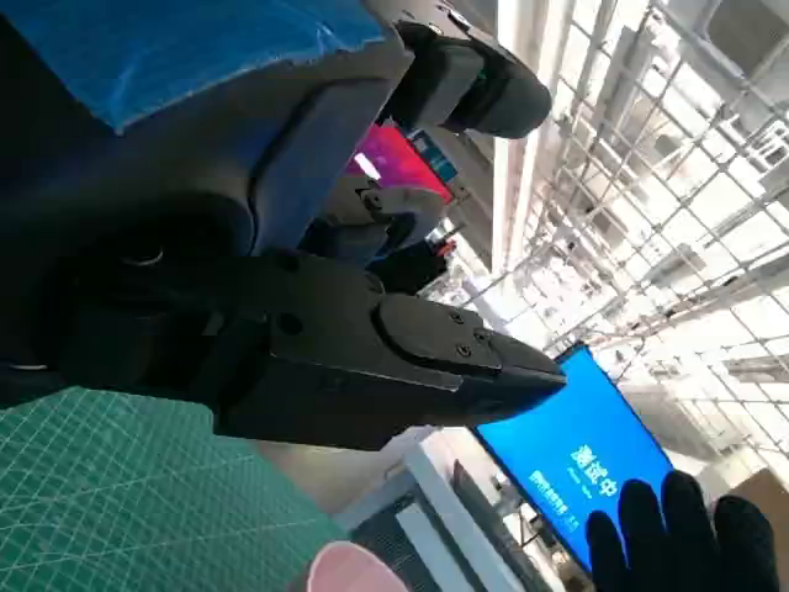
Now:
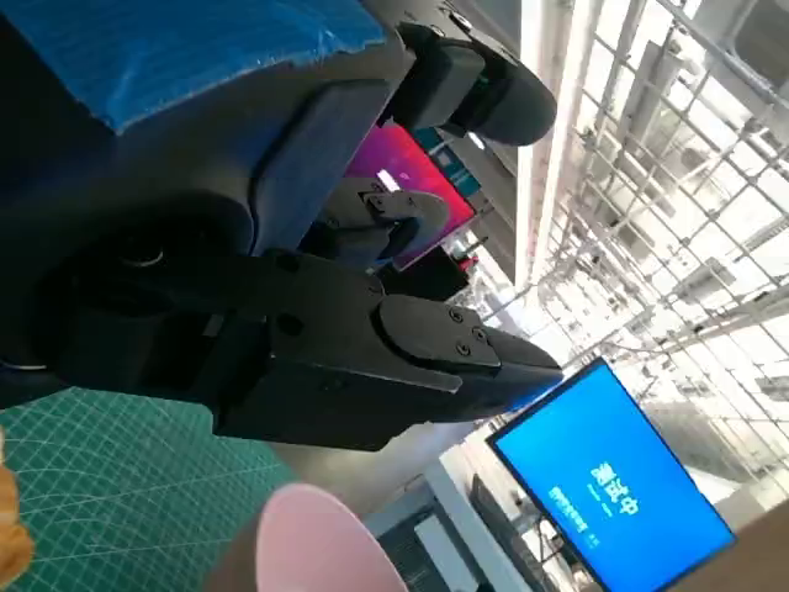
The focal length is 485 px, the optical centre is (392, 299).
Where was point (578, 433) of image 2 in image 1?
[559, 417]
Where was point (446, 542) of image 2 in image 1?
[428, 528]
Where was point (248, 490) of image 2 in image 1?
[222, 484]
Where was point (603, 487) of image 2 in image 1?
[583, 470]
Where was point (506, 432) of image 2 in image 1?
hidden
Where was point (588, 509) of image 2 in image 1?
[568, 492]
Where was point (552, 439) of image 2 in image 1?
[533, 423]
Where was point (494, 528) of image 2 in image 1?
[477, 514]
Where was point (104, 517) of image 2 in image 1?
[56, 520]
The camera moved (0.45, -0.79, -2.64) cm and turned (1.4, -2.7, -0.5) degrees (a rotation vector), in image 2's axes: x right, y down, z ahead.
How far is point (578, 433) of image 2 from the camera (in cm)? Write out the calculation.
In image 1: (559, 417)
Lens distortion: small
Without the rotation = (559, 417) rotated by (-1.4, 2.7, 0.5) degrees = (585, 433)
Parallax in x = 585 − 578 = 7 px, too small to triangulate
Depth by eye ≈ 112.2 cm
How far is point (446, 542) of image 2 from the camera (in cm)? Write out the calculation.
In image 1: (428, 528)
Lens distortion: small
Without the rotation = (428, 528) rotated by (-1.4, 2.7, 0.5) degrees = (450, 544)
Parallax in x = 450 − 446 = 4 px, too small to triangulate
Depth by eye ≈ 104.9 cm
